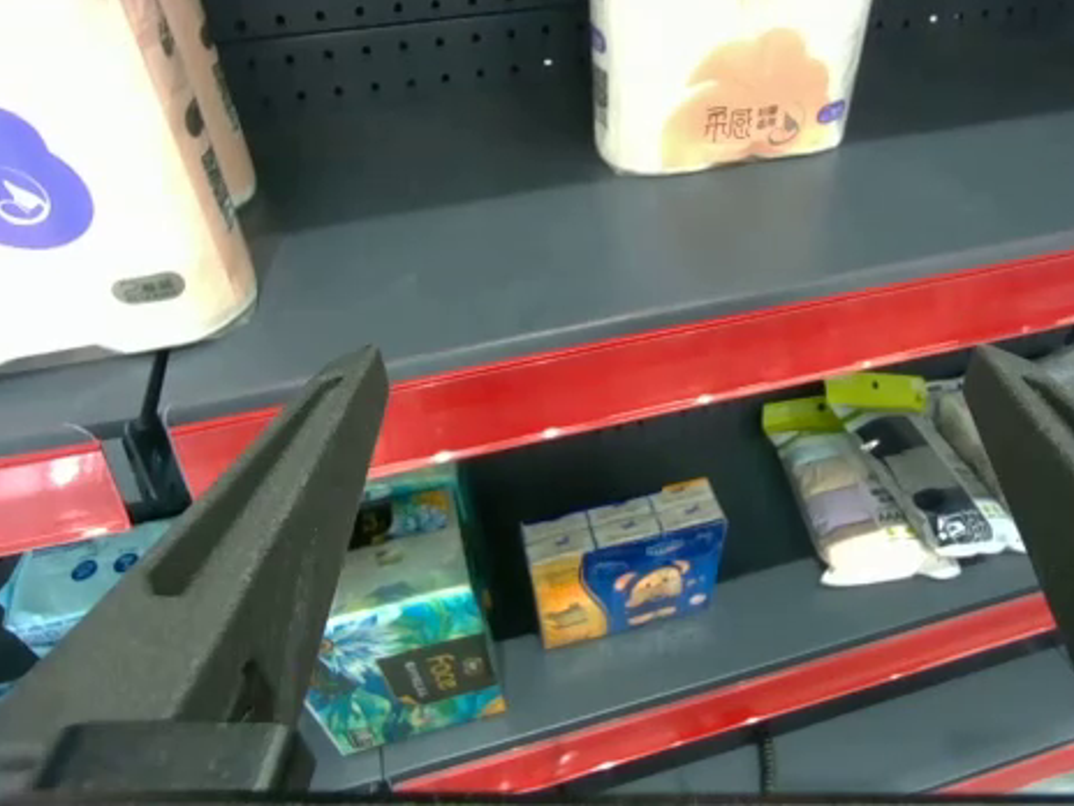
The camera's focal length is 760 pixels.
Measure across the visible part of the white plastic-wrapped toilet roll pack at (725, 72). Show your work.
Physical size ≈ 15.4 cm
Opposite edges: (596, 72), (855, 72)
Size in pixels = 855 − 596 = 259 px
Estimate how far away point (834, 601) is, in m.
0.708
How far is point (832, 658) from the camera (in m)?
0.674
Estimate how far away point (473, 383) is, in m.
0.331
